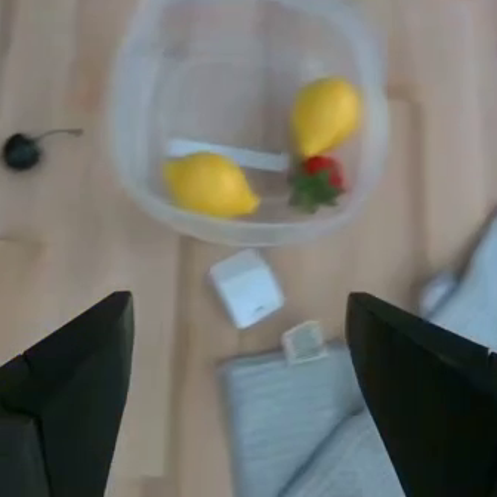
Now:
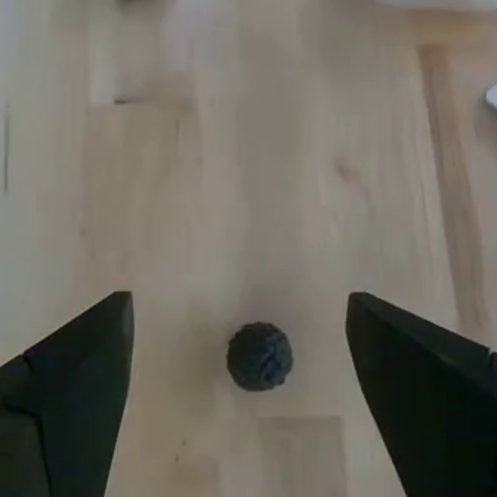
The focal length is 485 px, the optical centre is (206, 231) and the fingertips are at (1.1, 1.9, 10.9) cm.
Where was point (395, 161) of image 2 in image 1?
[153, 301]
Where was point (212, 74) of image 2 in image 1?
[58, 232]
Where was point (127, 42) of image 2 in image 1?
[10, 202]
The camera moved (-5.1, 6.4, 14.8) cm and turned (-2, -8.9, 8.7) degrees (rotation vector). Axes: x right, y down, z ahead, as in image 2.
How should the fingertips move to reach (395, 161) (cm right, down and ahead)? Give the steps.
Match in image 1: (153, 301)
Lens distortion: small
Without the rotation = (153, 301) rotated by (2, 8.9, -8.7) degrees = (238, 285)
Parallax in x = 238 − 395 = -157 px
Pixels from centre = 238 − 206 = 32 px
Depth = (focal length × move right − pixels from centre × move ahead) ÷ parallax = (485 × (-5.1) − 32 × 14.8) ÷ (-157) = (-2473.5 − 473.6) ÷ (-157) = -2947.1 ÷ (-157) = 18.8 cm
Right of the camera = (x − centre x) × depth ÷ focal length = (395 − 206) × 18.8 ÷ 485 = 7.3 cm
Down from the camera = (y − centre y) × depth ÷ focal length = (161 − 231) × 18.8 ÷ 485 = -2.7 cm
From the fingertips = (right, down, depth) − fingertips = (7.3, -2.7, 18.8) − (1.1, 1.9, 10.9) = (6.2, -4.6, 7.9) cm
Between the fingers? no
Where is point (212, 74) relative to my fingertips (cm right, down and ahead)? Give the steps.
Match in image 1: (58, 232)
Lens distortion: small
Without the rotation = (58, 232) rotated by (2, 8.9, -8.7) degrees = (137, 231)
Parallax in y = 231 − 74 = 157 px
Pixels from centre = 231 − 231 = 0 px
Depth = (focal length × move down − pixels from centre × move ahead) ÷ parallax = (485 × 6.4 − 0 × 14.8) ÷ 157 = (3104 − 0) ÷ 157 = 3104 ÷ 157 = 19.8 cm
Right of the camera = (x − centre x) × depth ÷ focal length = (212 − 206) × 19.8 ÷ 485 = 0.2 cm
Down from the camera = (y − centre y) × depth ÷ focal length = (74 − 231) × 19.8 ÷ 485 = -6.4 cm
From the fingertips = (right, down, depth) − fingertips = (0.2, -6.4, 19.8) − (1.1, 1.9, 10.9) = (-0.9, -8.3, 8.9) cm
Between the fingers? no
